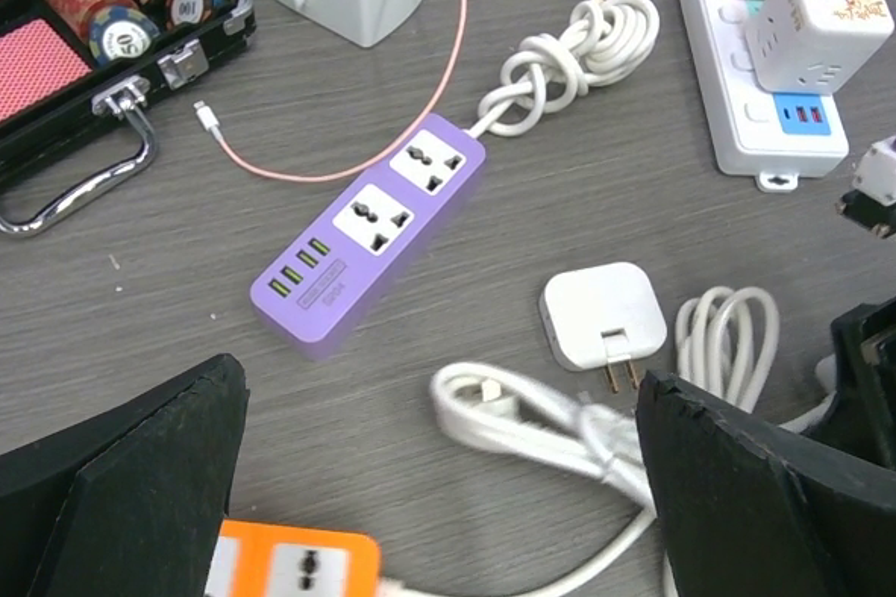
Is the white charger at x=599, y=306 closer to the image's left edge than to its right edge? No.
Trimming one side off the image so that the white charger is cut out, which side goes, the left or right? Right.
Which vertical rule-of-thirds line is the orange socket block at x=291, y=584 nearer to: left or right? Left.
